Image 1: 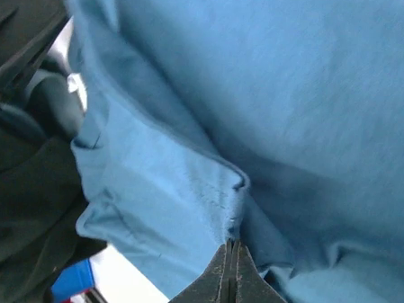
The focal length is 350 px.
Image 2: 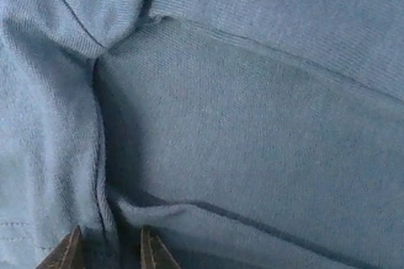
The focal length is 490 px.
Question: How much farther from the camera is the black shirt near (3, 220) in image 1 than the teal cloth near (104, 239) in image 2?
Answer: 19.1 centimeters.

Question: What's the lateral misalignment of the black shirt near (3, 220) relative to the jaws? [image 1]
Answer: Left 23.1 centimeters.

